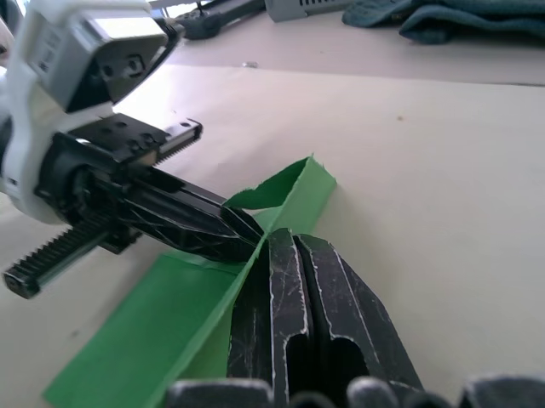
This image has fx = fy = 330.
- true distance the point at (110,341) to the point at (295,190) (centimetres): 11
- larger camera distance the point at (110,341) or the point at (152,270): point at (152,270)
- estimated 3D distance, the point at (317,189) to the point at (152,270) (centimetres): 9
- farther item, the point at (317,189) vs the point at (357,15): point at (357,15)
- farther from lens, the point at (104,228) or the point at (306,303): point at (104,228)
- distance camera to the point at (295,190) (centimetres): 14
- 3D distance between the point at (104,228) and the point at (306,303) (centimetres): 12
